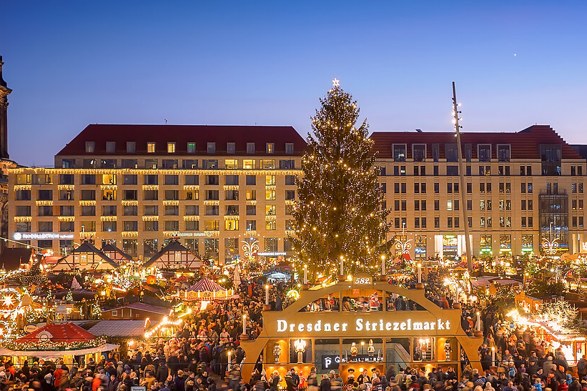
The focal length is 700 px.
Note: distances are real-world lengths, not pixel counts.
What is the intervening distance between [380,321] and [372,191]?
17034 mm

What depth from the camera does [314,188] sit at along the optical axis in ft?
129

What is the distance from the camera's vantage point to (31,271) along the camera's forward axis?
53872 millimetres

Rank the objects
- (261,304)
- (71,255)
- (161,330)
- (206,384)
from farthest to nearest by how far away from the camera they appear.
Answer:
(71,255) → (261,304) → (161,330) → (206,384)

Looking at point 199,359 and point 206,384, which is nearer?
point 206,384

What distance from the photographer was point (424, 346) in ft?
79.3

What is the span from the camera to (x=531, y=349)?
26.4 metres

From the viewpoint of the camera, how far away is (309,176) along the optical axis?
39379 millimetres

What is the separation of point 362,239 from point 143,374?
17769 mm

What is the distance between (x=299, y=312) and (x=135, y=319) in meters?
8.81

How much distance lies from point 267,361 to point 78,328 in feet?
22.7

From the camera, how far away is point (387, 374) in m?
24.0

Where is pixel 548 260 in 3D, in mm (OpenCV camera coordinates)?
(18754, 4802, 49748)

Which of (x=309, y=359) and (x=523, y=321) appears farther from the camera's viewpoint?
(x=523, y=321)

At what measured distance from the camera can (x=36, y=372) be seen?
80.6ft

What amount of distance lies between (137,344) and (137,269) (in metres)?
25.7

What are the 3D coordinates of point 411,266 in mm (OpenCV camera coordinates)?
(10748, 6445, 62410)

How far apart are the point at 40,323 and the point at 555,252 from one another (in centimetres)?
5578

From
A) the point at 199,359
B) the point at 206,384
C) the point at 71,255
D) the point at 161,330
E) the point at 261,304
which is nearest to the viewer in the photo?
the point at 206,384

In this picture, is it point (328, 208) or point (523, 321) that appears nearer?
point (523, 321)

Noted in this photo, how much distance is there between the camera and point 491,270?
53503mm

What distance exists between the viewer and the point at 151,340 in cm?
3188

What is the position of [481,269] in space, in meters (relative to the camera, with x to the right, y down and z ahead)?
(15.29, 6.05, 55.32)
